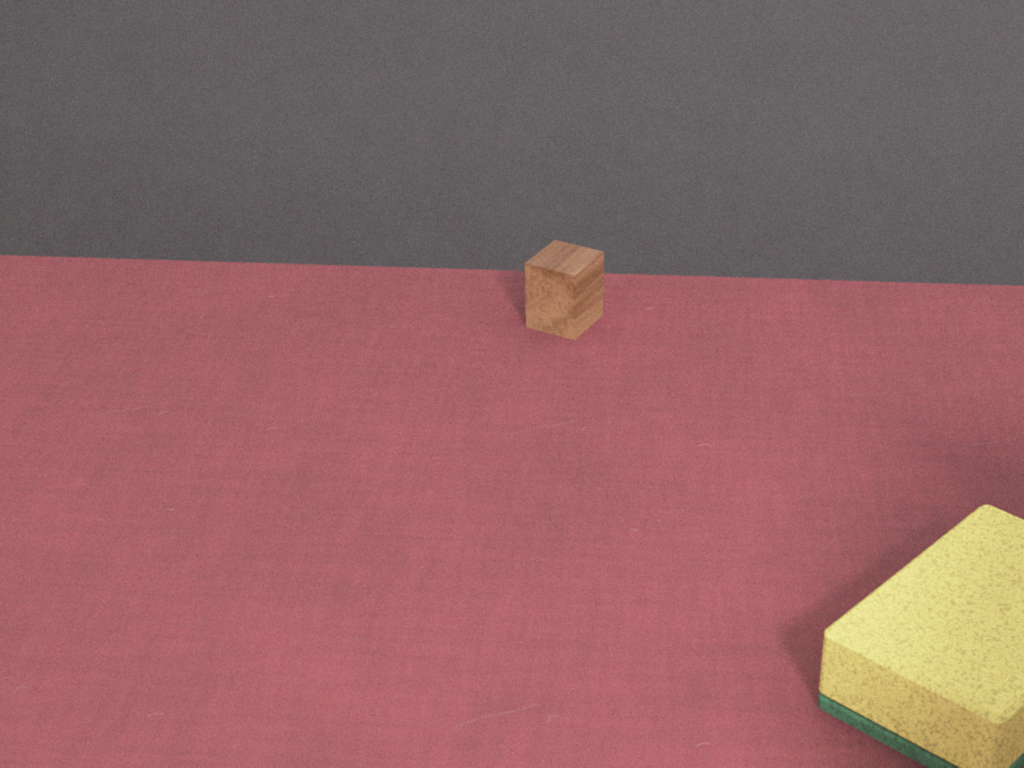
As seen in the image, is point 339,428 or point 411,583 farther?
point 339,428

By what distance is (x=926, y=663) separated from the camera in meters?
0.57

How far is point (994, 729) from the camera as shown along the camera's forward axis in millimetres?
546

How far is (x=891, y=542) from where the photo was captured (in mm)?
683

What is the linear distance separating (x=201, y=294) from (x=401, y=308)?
0.10 meters

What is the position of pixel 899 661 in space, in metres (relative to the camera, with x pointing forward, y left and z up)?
(0.568, -0.126, -0.090)

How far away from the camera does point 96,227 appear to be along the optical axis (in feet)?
3.90

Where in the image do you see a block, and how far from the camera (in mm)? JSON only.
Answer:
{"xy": [564, 289], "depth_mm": 818}

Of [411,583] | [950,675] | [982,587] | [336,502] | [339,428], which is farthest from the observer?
[339,428]

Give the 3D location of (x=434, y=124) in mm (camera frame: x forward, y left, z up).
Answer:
(1128, 50, 168)

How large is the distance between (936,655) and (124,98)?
74.4cm

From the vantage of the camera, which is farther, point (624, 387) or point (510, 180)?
point (510, 180)

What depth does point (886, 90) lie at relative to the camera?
1087 mm

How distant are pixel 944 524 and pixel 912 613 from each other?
112 millimetres

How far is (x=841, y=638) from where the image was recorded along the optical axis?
580mm

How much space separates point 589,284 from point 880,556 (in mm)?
218

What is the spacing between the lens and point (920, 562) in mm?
614

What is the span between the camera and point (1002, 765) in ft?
1.83
